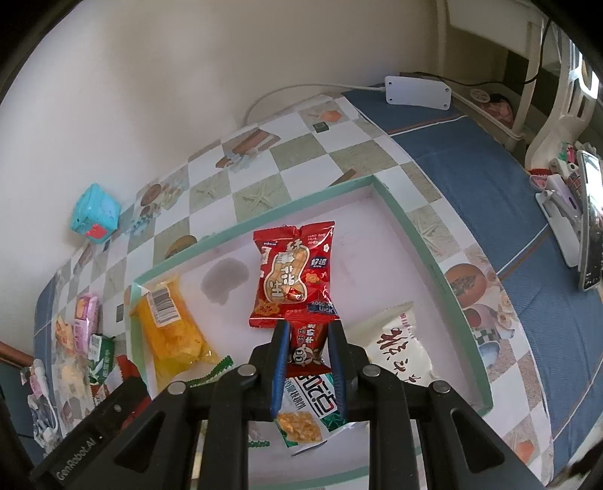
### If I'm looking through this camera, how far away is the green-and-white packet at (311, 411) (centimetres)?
It's 13.3 cm away.

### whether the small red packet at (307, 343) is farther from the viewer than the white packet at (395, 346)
no

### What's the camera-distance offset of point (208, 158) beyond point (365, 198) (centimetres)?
Close to 9.9 cm.

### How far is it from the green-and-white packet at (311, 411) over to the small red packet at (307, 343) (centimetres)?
~6.5 cm

